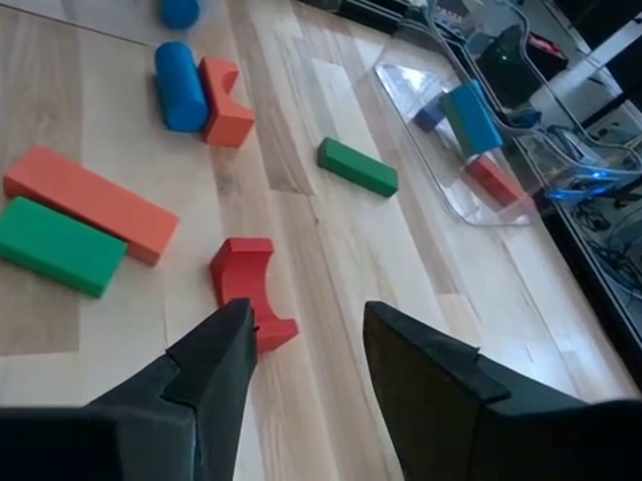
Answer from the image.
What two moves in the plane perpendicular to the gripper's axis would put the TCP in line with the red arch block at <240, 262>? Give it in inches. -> left by 1.1; down by 1.7
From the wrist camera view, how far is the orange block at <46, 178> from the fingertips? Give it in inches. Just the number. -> 7.3
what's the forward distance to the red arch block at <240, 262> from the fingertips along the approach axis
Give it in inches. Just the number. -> 5.3
